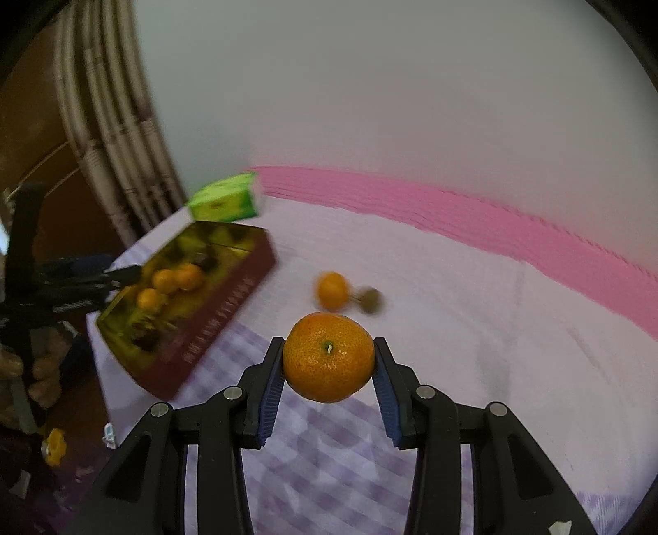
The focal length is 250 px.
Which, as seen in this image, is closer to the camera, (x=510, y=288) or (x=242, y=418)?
(x=242, y=418)

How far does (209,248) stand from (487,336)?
377 mm

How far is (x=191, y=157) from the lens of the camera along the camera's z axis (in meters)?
0.87

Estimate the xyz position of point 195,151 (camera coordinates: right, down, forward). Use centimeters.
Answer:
(-52.5, -51.2, 82.1)

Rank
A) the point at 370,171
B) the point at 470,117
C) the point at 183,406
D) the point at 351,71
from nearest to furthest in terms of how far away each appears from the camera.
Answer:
the point at 183,406 → the point at 470,117 → the point at 351,71 → the point at 370,171

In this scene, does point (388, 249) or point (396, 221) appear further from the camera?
point (396, 221)

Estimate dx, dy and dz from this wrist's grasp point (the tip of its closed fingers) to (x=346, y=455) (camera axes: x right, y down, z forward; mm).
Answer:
(14, 97, 30)

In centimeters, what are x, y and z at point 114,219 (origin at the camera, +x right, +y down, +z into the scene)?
(-99.0, -28.2, 85.1)

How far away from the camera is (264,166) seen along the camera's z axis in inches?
26.15

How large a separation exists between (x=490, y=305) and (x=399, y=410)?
0.22 m

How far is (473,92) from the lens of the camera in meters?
0.27

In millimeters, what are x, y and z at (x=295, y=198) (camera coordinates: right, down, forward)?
(-61, -154, 466)

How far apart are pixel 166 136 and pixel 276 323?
1.18m

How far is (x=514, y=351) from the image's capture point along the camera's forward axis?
0.18m

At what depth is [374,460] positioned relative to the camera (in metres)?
0.15

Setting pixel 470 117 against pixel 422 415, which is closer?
pixel 422 415

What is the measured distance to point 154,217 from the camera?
40.47 inches

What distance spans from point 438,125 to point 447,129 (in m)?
0.02

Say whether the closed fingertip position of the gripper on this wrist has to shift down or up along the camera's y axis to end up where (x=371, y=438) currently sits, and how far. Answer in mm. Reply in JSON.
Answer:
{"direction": "down", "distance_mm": 86}

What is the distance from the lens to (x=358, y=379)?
96 millimetres

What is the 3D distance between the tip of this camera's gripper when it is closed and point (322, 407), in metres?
0.09

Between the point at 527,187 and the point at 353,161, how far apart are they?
13.90 inches

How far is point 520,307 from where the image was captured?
216 mm

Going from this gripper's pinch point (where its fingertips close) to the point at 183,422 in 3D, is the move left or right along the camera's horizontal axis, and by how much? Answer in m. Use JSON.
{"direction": "left", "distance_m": 0.048}

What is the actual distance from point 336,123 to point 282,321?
42.0 centimetres

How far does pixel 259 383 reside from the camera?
0.269ft

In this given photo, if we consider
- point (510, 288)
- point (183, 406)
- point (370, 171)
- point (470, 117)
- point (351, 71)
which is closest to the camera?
point (183, 406)
